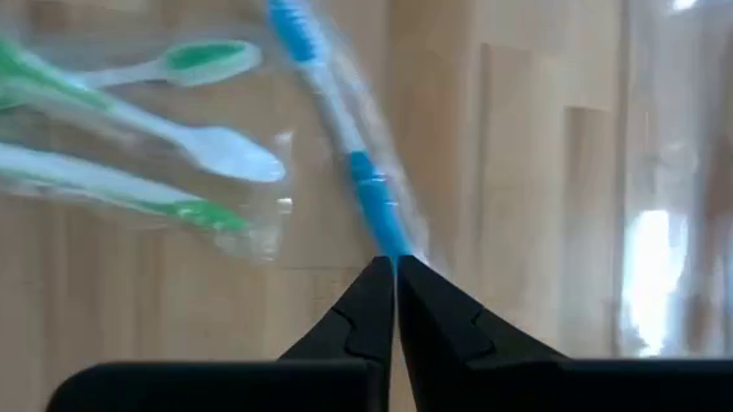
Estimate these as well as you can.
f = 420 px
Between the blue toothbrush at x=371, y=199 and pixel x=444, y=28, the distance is 8.0 centimetres.
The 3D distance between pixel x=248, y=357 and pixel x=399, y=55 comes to 12.9 centimetres.
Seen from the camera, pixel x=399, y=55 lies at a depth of 16.7 centimetres.
